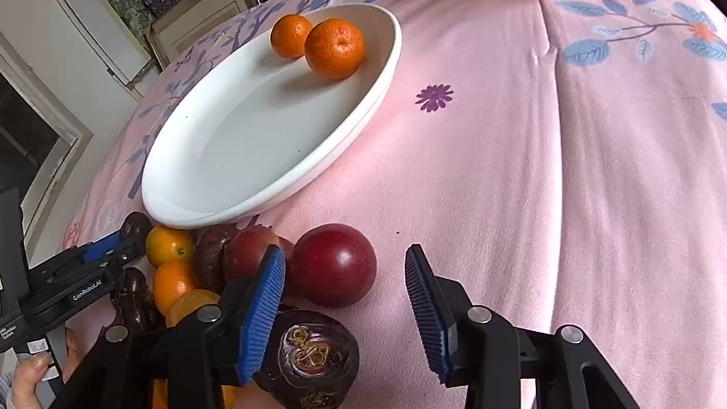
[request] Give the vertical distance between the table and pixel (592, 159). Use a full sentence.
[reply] Measured up from the table, pixel (592, 159) is at 0 centimetres.
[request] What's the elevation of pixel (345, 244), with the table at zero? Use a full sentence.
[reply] Relative to the table, the height of pixel (345, 244) is 3 centimetres.
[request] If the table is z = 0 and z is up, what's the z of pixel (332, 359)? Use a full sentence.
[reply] Pixel (332, 359) is 2 centimetres above the table.
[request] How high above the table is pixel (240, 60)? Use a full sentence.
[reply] Measured up from the table, pixel (240, 60) is at 3 centimetres.
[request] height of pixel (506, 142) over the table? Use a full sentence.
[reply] Pixel (506, 142) is 0 centimetres above the table.
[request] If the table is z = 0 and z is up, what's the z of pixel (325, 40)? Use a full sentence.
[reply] Relative to the table, the height of pixel (325, 40) is 4 centimetres.
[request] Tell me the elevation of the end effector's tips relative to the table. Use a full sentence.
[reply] The fingertips are 3 centimetres off the table.
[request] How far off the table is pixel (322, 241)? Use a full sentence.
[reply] Relative to the table, the height of pixel (322, 241) is 3 centimetres.
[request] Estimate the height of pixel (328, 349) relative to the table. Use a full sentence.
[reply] Relative to the table, the height of pixel (328, 349) is 2 centimetres.
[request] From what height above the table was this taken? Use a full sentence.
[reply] The camera is 14 centimetres above the table.
